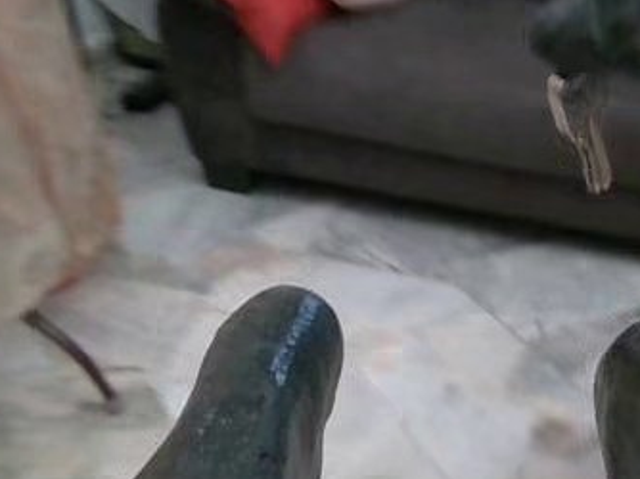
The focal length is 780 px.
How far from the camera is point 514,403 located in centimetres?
120.2

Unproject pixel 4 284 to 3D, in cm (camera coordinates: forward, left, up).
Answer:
(108.2, 41.6, -6.3)

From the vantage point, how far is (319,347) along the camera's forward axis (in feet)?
0.31

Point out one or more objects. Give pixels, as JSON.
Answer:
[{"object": "small key", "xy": [579, 129]}]

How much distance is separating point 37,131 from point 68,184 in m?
0.09

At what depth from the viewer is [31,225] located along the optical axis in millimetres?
1120

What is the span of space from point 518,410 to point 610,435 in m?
1.15

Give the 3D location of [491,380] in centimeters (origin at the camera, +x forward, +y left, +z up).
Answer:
(125.2, -28.2, -23.3)

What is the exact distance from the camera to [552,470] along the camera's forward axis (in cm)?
108.3

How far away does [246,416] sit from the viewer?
70 millimetres

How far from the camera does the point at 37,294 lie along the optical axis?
1.13 metres

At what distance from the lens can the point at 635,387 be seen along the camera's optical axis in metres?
0.09

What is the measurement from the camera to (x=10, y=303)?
1.09 m

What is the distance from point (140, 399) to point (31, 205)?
1.158ft
